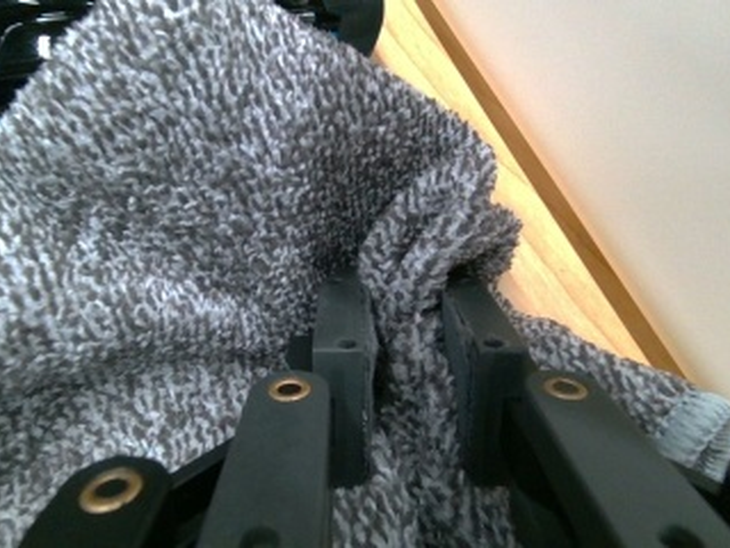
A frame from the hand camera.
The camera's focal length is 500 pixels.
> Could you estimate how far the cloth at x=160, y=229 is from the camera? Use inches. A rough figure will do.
3
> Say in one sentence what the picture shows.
A black gripper pinches a bunched-up fold of speckled grey fabric over a light wooden surface.
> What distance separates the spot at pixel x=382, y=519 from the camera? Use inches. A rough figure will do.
3
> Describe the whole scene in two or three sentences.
A black two-fingered gripper is closed around a fold of fuzzy, speckled grey cloth that fills most of the view. Light-coloured wood shows beyond the cloth, with a plain pale surface at the upper right. Part of a shiny black object is visible at the top left.
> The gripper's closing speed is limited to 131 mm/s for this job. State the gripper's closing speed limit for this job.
131 mm/s
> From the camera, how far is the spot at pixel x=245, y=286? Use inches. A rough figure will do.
3
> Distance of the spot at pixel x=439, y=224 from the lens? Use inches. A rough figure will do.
3
